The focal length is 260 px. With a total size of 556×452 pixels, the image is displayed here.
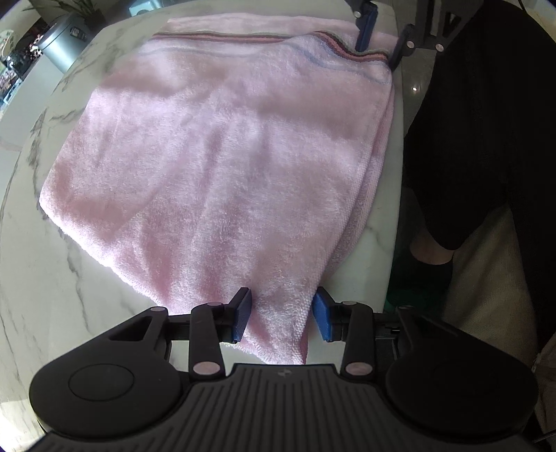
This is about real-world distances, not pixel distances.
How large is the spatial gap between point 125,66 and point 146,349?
0.333 metres

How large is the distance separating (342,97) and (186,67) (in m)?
0.156

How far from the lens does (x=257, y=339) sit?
0.138 meters

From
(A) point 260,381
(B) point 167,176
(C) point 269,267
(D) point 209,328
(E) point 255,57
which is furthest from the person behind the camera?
(E) point 255,57

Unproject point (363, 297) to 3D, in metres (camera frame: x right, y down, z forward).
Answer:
(0.051, 0.042, 0.154)

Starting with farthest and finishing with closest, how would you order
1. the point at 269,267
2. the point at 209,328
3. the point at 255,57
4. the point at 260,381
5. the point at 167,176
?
the point at 255,57
the point at 167,176
the point at 269,267
the point at 209,328
the point at 260,381

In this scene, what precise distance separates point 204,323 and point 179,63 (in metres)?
0.255

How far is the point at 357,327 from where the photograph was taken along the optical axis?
0.080 meters

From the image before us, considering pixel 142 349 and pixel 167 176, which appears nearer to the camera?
pixel 142 349

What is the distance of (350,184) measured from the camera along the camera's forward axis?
15.8 centimetres

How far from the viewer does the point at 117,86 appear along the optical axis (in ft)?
0.689

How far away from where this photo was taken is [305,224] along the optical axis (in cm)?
15.4

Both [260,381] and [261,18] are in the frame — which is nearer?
[260,381]

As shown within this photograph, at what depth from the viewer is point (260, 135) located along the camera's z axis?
178mm

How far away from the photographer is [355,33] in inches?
8.49

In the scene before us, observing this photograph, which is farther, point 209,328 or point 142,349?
point 209,328

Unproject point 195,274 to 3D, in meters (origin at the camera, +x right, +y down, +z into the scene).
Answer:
(-0.053, 0.026, 0.150)

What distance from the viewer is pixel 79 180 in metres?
0.187

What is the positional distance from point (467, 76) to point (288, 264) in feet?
0.850

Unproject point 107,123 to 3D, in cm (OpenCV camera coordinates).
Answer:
(-17.6, -10.7, 19.9)

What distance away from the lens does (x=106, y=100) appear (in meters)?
0.205

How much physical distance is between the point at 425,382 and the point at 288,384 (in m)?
0.033

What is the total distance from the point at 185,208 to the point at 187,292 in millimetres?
57
